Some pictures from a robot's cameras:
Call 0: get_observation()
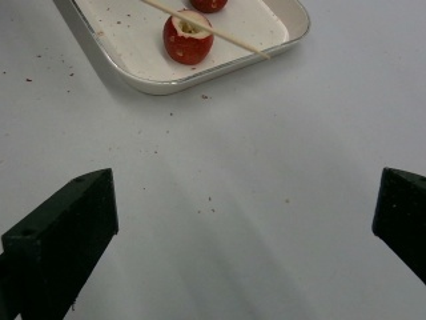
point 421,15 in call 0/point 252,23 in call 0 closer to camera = point 252,23 in call 0
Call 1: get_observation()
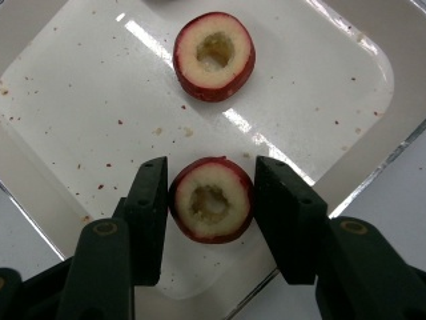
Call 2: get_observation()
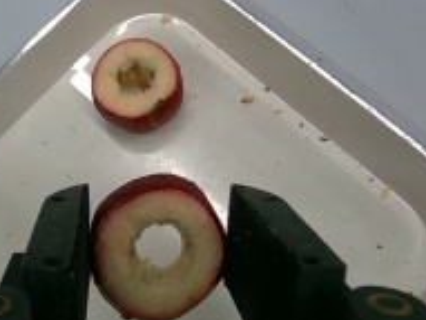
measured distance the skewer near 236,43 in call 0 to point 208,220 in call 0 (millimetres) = 125
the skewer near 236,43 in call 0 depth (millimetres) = 199
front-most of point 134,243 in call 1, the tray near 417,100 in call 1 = point 134,243 in call 1
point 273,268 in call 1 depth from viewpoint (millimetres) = 98
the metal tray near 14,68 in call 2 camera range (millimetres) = 157
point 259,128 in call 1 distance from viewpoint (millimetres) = 117
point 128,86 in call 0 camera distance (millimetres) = 171
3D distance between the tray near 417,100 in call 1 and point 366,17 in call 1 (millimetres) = 36
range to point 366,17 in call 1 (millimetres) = 114
